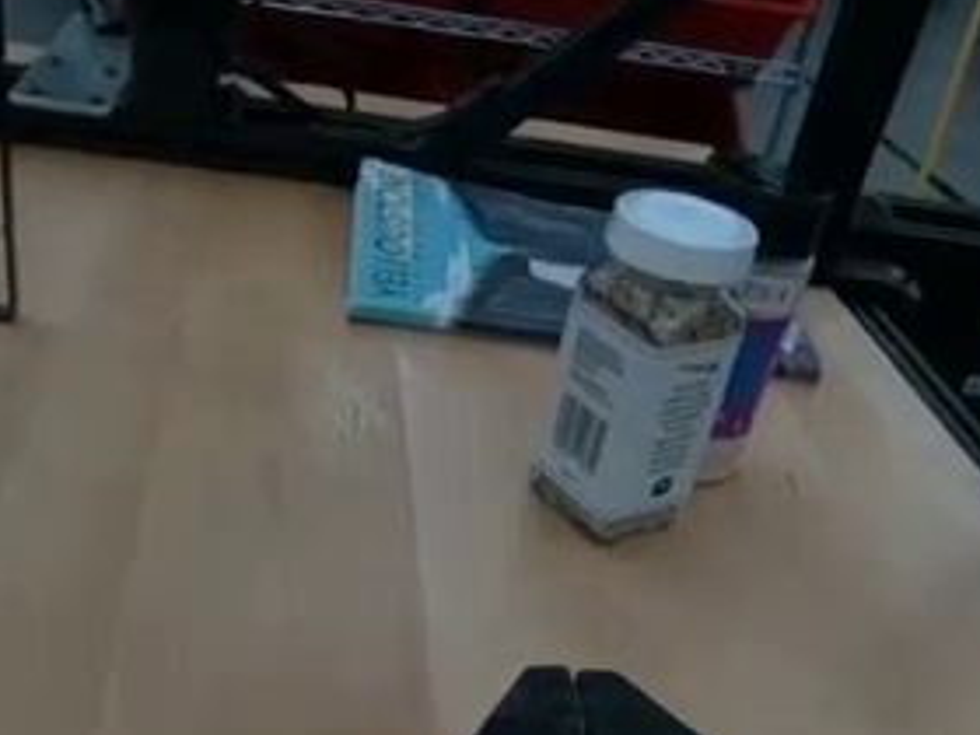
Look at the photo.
Which side edge of the image, left or right, would the white lid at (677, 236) reach if pushed sideways along the longest route out?
A. right
B. left
B

Would the NumPy slice img[:, :img.shape[1] // 2] include the white-lidded spice jar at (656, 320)?
A. no
B. yes
A

